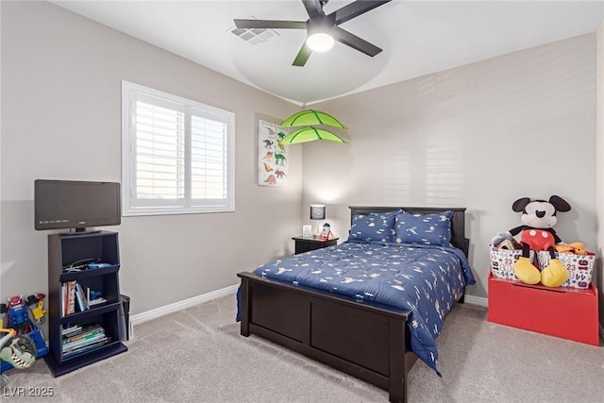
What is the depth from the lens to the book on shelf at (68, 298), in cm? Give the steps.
Edges: (68, 281), (67, 315)
True size across the line of sight ≈ 25.1 cm
Size in the image = √((68 − 67)² + (315 − 281)²) = 34 px
Focal length ≈ 300 px
Distance = focal length × true size ÷ size in the image = 300 × 25.1 ÷ 34 = 221.5 cm
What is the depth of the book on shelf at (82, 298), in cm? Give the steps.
Edges: (76, 281), (85, 310)
True size across the line of sight ≈ 23.2 cm
Size in the image = √((85 − 76)² + (310 − 281)²) = 30 px
Distance = focal length × true size ÷ size in the image = 300 × 23.2 ÷ 30 = 232.0 cm
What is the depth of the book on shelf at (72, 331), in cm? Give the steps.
Edges: (61, 333), (82, 328)
True size across the line of sight ≈ 16.8 cm
Size in the image = √((82 − 61)² + (333 − 328)²) = 22 px
Distance = focal length × true size ÷ size in the image = 300 × 16.8 ÷ 22 = 229.1 cm
